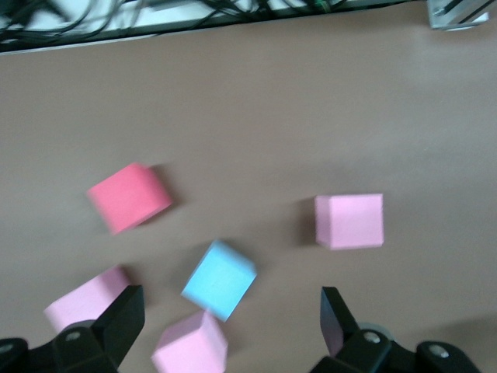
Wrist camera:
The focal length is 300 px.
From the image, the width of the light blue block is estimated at 6 cm.
